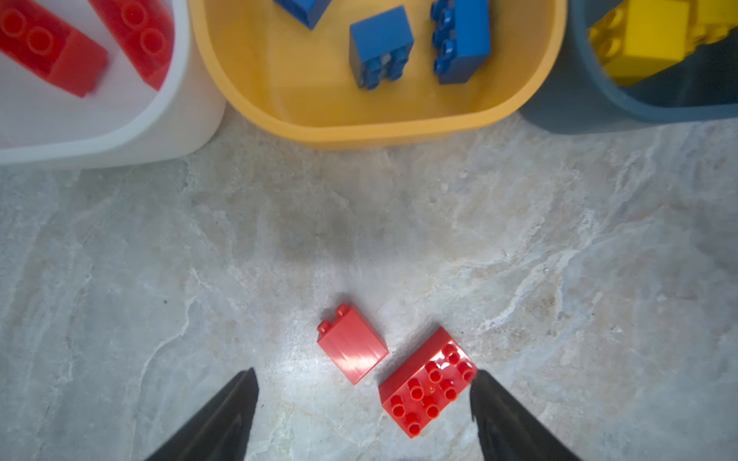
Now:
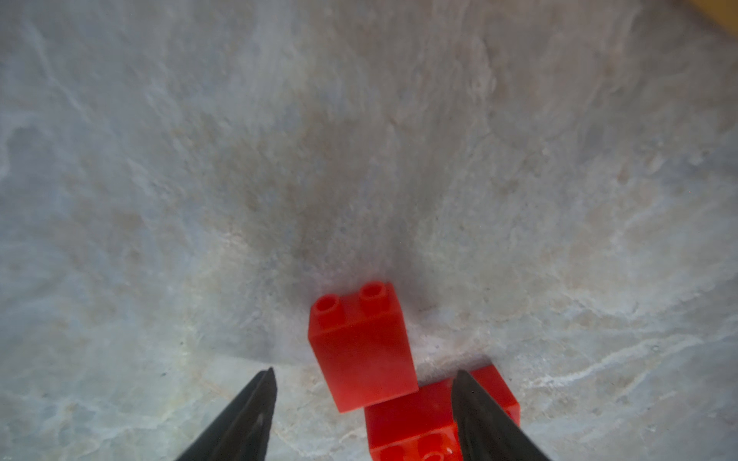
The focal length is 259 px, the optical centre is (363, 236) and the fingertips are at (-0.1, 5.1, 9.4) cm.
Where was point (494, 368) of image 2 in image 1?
[445, 328]
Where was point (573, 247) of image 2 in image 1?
[434, 240]
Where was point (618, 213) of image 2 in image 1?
[445, 214]
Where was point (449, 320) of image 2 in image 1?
[396, 309]
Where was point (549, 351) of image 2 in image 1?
[472, 302]
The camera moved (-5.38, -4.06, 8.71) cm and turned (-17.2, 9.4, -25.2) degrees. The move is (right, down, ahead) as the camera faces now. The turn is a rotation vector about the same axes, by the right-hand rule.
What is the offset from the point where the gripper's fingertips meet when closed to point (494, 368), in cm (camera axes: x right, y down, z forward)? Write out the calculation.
Same point in image 1: (445, 328)
Lens distortion: small
Corrected for the turn = (445, 328) rotated by (17.2, -9.4, 25.2) degrees = (371, 262)
Disparity in x = 371 - 494 = -123 px
Pixels from centre = 371 - 363 = 8 px
Depth = (focal length * move right - pixels from centre * move ahead) / disparity = (259 * (-5.38) - 8 * 8.71) / (-123) = (-1393.42 - 69.68) / (-123) = -1463.1 / (-123) = 11.9 cm
Right of the camera ~ 6.1 cm
Down from the camera ~ 5.7 cm
Offset = (right, down, depth) - fingertips = (6.1, 5.7, 11.9) - (-0.1, 5.1, 9.4) = (6.2, 0.6, 2.5) cm
Between the fingers? no
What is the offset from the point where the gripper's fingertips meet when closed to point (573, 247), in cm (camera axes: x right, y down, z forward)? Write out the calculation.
Same point in image 1: (434, 240)
Lens distortion: small
Corrected for the turn = (434, 240) rotated by (17.2, -9.4, 25.2) degrees = (401, 185)
Disparity in x = 401 - 573 = -172 px
Pixels from centre = 401 - 363 = 38 px
Depth = (focal length * move right - pixels from centre * move ahead) / disparity = (259 * (-5.38) - 38 * 8.71) / (-172) = (-1393.42 - 330.98) / (-172) = -1724.4 / (-172) = 10.0 cm
Right of the camera = (x - centre x) * depth / focal length = (573 - 363) * 10.0 / 259 = 8.1 cm
Down from the camera = (y - centre y) * depth / focal length = (247 - 236) * 10.0 / 259 = 0.4 cm
Offset = (right, down, depth) - fingertips = (8.1, 0.4, 10.0) - (-0.1, 5.1, 9.4) = (8.2, -4.7, 0.6) cm
Between the fingers? no
